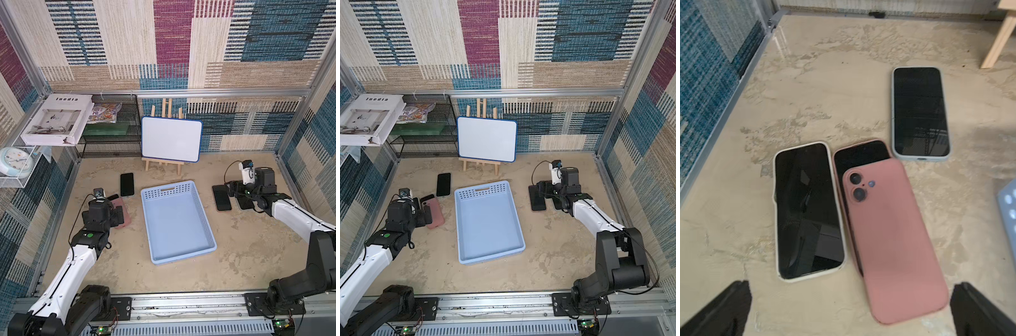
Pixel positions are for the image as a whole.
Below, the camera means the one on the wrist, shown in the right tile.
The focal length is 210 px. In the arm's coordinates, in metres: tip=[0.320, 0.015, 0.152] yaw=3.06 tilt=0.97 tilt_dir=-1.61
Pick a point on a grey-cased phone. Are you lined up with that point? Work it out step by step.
Grey-cased phone: pixel (920, 111)
Where the gripper would land if lowered vertically: (860, 294)
Gap right in the image ≈ 0.085 m
Gap up in the image ≈ 0.202 m
Image right, in the arm's axes = (cos(yaw), sin(yaw)) = (cos(3.06), sin(3.06)) = (-0.997, 0.082)
Image up, in the arm's axes = (-sin(yaw), cos(yaw)) = (-0.082, -0.997)
Move = gap right · image right + gap up · image up = 0.085 · (-0.997, 0.082) + 0.202 · (-0.082, -0.997) = (-0.101, -0.194) m
New position = tip + move = (0.320, 0.015) + (-0.101, -0.194) = (0.219, -0.179) m
Distance to move = √((-0.101)² + (-0.194)²) = 0.219 m
Lined up (within 0.02 m)? 0.219 ≥ 0.02, so no
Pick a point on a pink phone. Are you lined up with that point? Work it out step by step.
Pink phone: pixel (893, 244)
Where the gripper would land if lowered vertically: (860, 294)
Gap right in the image ≈ 0.035 m
Gap up in the image ≈ 0.042 m
Image right, in the arm's axes = (cos(yaw), sin(yaw)) = (cos(3.06), sin(3.06)) = (-0.997, 0.082)
Image up, in the arm's axes = (-sin(yaw), cos(yaw)) = (-0.082, -0.997)
Move = gap right · image right + gap up · image up = 0.035 · (-0.997, 0.082) + 0.042 · (-0.082, -0.997) = (-0.038, -0.039) m
New position = tip + move = (0.320, 0.015) + (-0.038, -0.039) = (0.282, -0.024) m
Distance to move = √((-0.038)² + (-0.039)²) = 0.054 m
Lined up (within 0.02 m)? 0.054 ≥ 0.02, so no
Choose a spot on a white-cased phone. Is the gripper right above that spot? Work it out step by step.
White-cased phone: pixel (808, 210)
Where the gripper would land if lowered vertically: (860, 294)
Gap right in the image ≈ -0.059 m
Gap up in the image ≈ 0.079 m
Image right, in the arm's axes = (cos(yaw), sin(yaw)) = (cos(3.06), sin(3.06)) = (-0.997, 0.082)
Image up, in the arm's axes = (-sin(yaw), cos(yaw)) = (-0.082, -0.997)
Move = gap right · image right + gap up · image up = -0.059 · (-0.997, 0.082) + 0.079 · (-0.082, -0.997) = (0.052, -0.084) m
New position = tip + move = (0.320, 0.015) + (0.052, -0.084) = (0.372, -0.069) m
Distance to move = √(0.052² + (-0.084)²) = 0.099 m
Lined up (within 0.02 m)? 0.099 ≥ 0.02, so no
